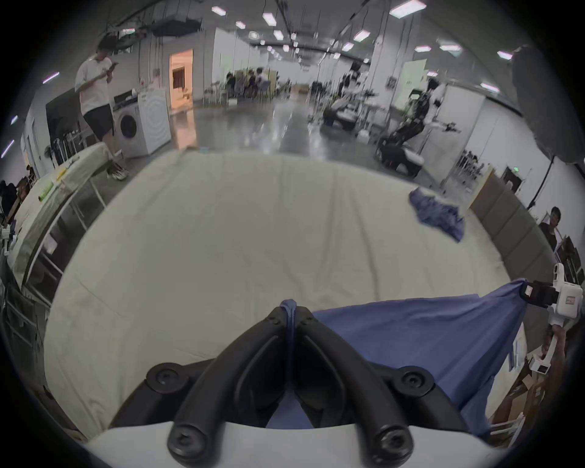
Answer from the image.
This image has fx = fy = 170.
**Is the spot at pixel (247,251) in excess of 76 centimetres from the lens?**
No

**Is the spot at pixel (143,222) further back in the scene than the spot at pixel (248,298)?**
Yes

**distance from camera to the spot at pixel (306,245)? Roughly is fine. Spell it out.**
Forty centimetres

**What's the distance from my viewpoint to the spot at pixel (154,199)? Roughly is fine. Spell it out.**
Forty-three centimetres

